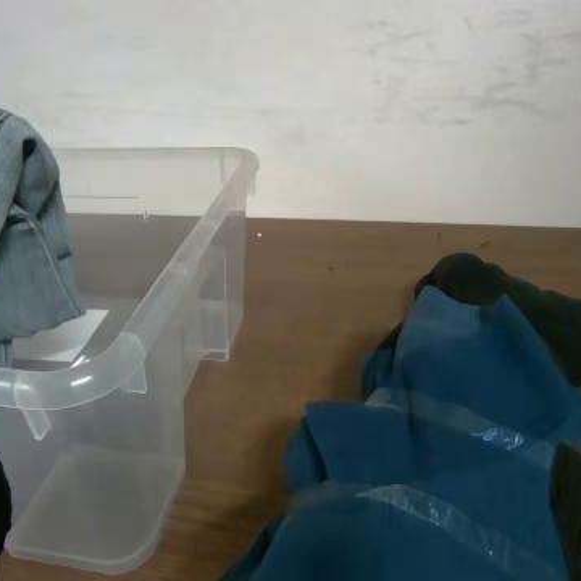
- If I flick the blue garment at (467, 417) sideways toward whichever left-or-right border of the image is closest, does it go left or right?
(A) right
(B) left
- (A)
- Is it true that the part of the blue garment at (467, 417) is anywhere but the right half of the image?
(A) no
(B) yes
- (A)
